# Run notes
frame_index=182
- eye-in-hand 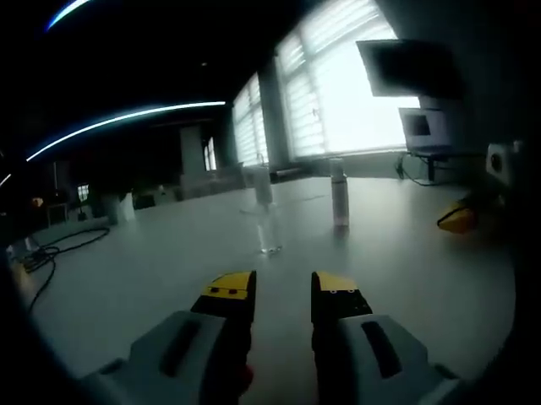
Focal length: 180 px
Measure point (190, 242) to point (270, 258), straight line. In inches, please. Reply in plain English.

Between point (190, 242) and point (270, 258), the distance is 7.1 inches.

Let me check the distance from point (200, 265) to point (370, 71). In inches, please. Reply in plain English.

The estimated distance from point (370, 71) to point (200, 265) is 40.6 inches.

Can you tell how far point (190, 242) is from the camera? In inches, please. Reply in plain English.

Point (190, 242) appears at a camera distance of 12.6 inches.

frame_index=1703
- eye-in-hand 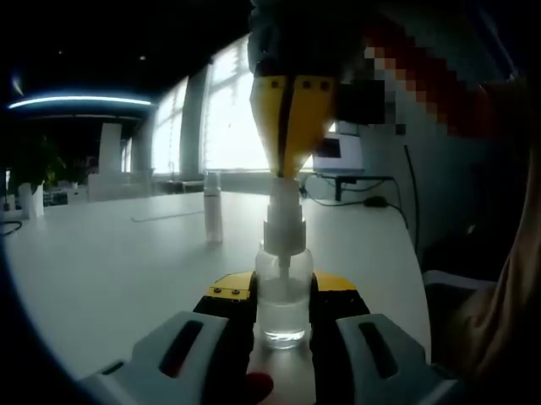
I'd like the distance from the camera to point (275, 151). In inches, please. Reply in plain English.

From the look of it, point (275, 151) is 3.7 inches from the camera.

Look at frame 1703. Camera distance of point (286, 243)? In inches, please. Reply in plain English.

Looking through the camera, point (286, 243) is about 3.4 inches away.

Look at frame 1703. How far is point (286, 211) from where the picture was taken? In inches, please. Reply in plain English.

In camera coordinates, point (286, 211) has a depth of 3.4 inches.

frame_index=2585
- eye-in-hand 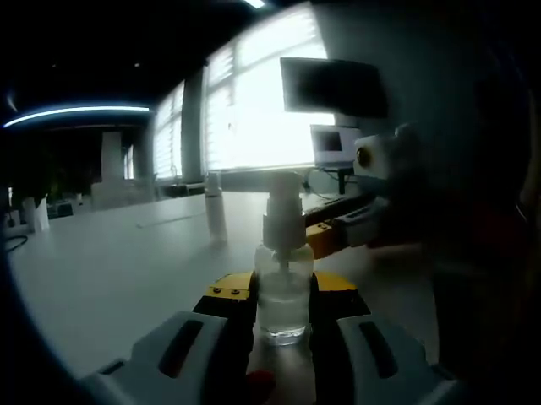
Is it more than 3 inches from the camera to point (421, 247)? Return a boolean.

true

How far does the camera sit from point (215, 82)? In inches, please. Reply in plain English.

The z-distance from the camera to point (215, 82) is 74.2 inches.

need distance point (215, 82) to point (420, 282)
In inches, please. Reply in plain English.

As the crow flies, point (215, 82) to point (420, 282) is 99.9 inches.

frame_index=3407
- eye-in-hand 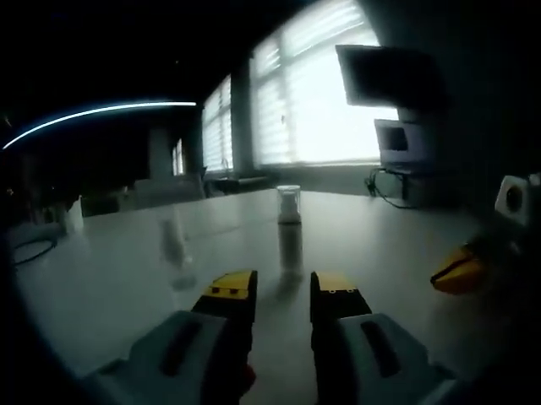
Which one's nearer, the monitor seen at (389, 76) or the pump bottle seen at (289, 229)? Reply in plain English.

Of the monitor seen at (389, 76) and the pump bottle seen at (289, 229), the camera is closer to the pump bottle.

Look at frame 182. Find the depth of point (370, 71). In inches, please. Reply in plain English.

The distance from the camera to point (370, 71) is 25.9 inches.

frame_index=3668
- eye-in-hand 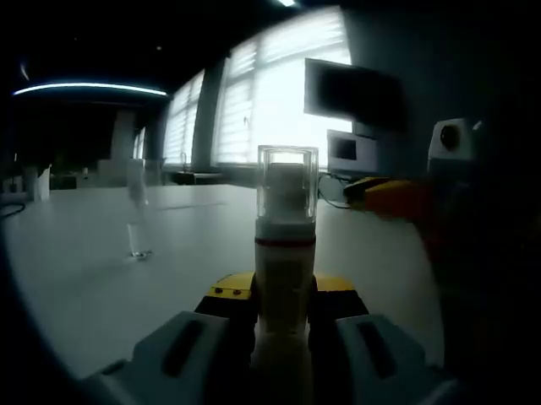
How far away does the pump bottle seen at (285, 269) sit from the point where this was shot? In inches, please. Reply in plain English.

The z-distance from the camera to the pump bottle seen at (285, 269) is 3.2 inches.

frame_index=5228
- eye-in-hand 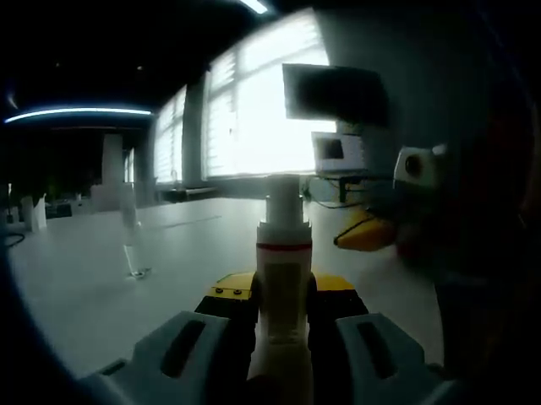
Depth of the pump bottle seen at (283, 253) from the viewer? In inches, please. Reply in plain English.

From where the picture was taken, the pump bottle seen at (283, 253) is about 3.3 inches away.

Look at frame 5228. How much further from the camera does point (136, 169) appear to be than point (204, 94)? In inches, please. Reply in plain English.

The range offset of point (136, 169) beyond point (204, 94) is 63.4 inches.

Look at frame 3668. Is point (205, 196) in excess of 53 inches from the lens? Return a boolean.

false

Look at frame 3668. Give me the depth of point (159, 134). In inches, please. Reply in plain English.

Point (159, 134) has a depth from the camera of 136.3 inches.

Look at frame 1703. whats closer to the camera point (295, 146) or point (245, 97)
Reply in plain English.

Looking at point (295, 146) and point (245, 97), the camera sits closer to point (295, 146).

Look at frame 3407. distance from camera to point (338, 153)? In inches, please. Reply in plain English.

Point (338, 153) appears at a camera distance of 52.8 inches.

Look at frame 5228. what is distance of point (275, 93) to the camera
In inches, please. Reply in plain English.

The distance between the camera and point (275, 93) comes out to 59.7 inches.

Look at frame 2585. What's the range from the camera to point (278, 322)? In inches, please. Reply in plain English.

The camera is separated from point (278, 322) by 3.7 inches.

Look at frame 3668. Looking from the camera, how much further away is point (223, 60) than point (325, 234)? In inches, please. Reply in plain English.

The camera's distance to point (223, 60) is greater than its distance to point (325, 234) by 70.0 inches.

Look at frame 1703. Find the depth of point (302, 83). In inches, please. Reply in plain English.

The distance from the camera to point (302, 83) is 3.3 inches.

